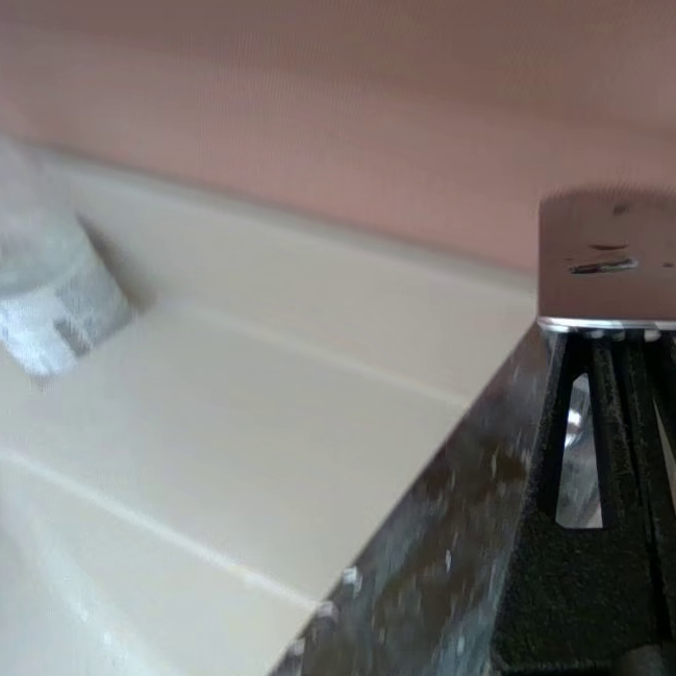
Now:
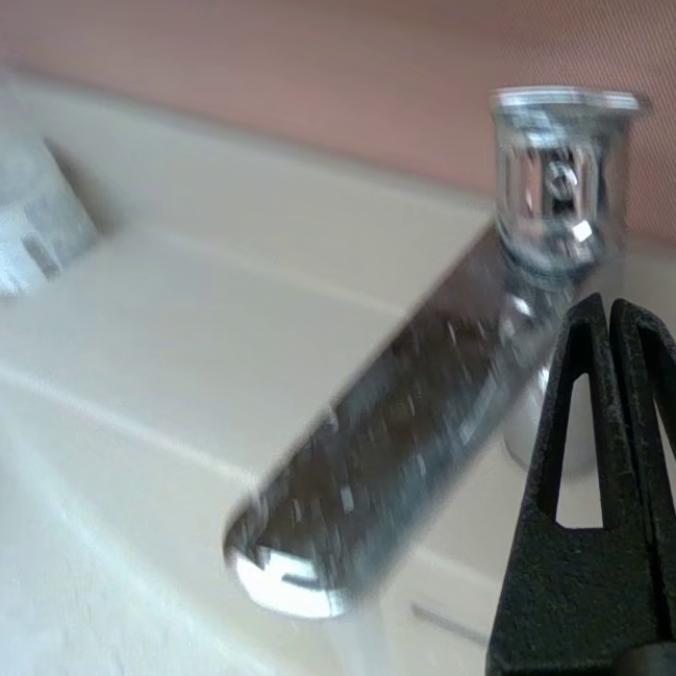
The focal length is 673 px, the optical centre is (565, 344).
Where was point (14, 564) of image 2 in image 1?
[33, 666]
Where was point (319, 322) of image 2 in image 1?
[350, 404]
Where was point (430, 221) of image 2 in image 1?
[466, 300]
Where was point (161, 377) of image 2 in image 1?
[186, 468]
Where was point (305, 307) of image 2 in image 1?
[336, 388]
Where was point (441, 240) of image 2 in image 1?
[477, 319]
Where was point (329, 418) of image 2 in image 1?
[353, 572]
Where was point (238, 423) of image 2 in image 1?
[264, 520]
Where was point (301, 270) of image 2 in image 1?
[332, 347]
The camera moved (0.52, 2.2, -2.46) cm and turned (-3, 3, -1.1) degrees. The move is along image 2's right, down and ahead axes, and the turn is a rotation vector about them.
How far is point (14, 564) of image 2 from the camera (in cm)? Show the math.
In image 1: (33, 666)
Lens distortion: too large to triangulate
Depth by eye ≈ 34.3 cm
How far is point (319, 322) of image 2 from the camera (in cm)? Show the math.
In image 1: (350, 404)
Lens distortion: small
Corrected for the turn = (350, 404) rotated by (3, -3, 1.1) degrees = (310, 365)
Shift in y = 365 - 322 = 43 px
Pixels from centre = 365 - 344 = 21 px
Depth = (focal length · move down - pixels from centre · move ahead) / shift = (673 · 2.2 - 21 · (-2.46)) / 43 = (1480.6 - (-51.66)) / 43 = 1532.26 / 43 = 35.6 cm
